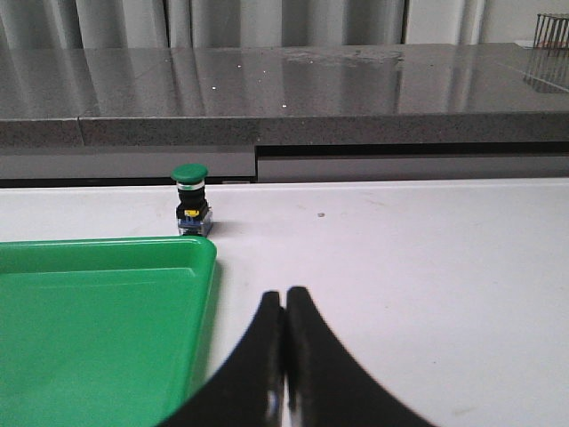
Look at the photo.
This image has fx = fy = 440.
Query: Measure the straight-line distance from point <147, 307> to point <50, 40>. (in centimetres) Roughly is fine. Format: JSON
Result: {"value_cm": 105}
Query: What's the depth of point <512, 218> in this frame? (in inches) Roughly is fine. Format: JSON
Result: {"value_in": 20}
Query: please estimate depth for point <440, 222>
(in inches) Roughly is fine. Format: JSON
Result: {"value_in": 20}
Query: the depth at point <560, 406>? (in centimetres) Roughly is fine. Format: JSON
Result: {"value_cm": 29}
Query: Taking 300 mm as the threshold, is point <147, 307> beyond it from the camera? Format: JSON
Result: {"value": true}
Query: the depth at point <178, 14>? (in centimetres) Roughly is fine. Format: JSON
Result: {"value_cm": 109}
